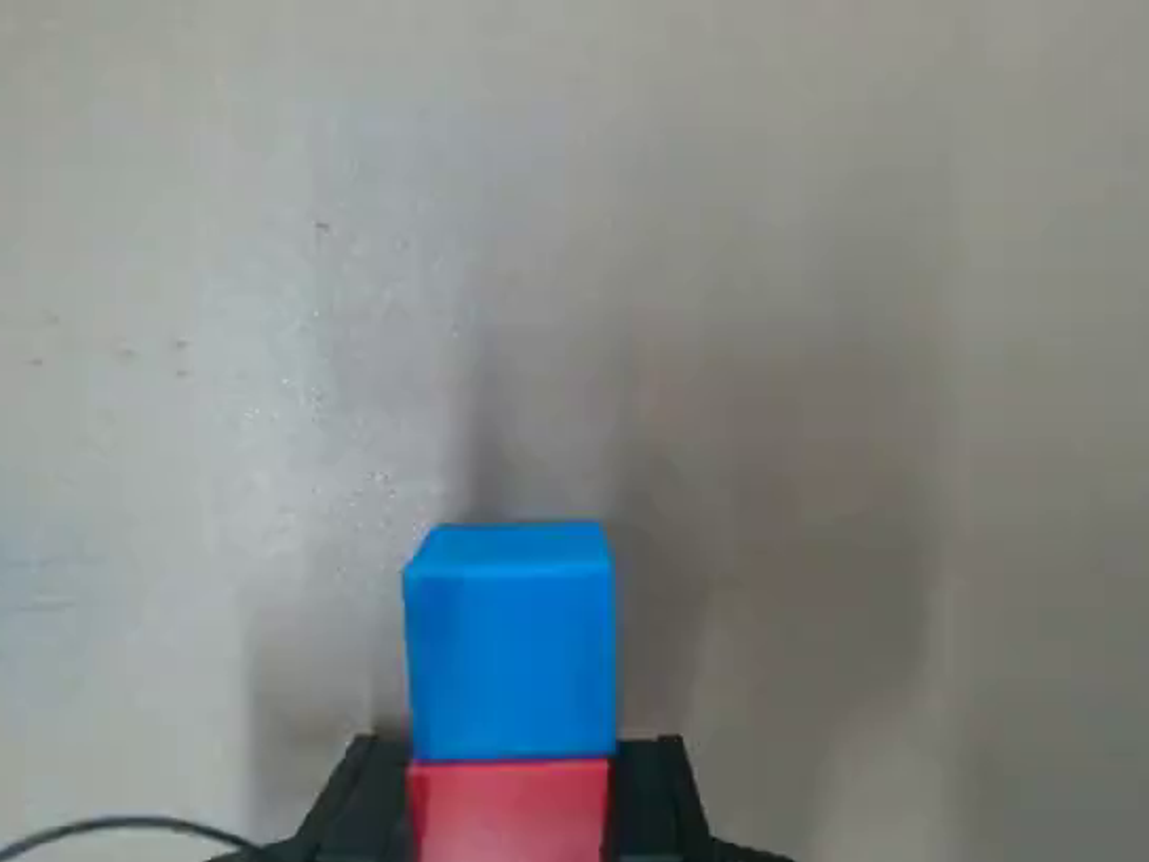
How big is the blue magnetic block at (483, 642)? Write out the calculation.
Physical size ≈ 3.3 cm
Edge pixels: (408, 644), (614, 639)
Apparent size = sqrt((614 - 408)^2 + (644 - 639)^2) = 206 px
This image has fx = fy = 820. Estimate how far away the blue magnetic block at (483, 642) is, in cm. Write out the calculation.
Distance = focal length * physical size / apparent size = 820 * 3.3 / 206 = 13.1 cm
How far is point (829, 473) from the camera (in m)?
0.173
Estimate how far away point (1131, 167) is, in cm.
17.0
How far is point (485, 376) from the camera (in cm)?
16.6
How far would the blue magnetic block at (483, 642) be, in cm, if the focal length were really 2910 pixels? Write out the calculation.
Distance = focal length * physical size / apparent size = 2910 * 3.3 / 206 = 46.6 cm
